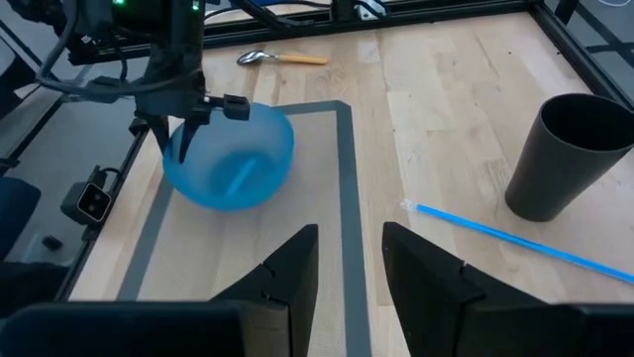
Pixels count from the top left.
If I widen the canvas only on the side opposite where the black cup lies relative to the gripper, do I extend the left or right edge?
left
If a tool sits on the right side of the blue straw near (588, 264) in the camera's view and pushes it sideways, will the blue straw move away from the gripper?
no
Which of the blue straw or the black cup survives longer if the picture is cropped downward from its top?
the blue straw
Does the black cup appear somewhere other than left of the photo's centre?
yes
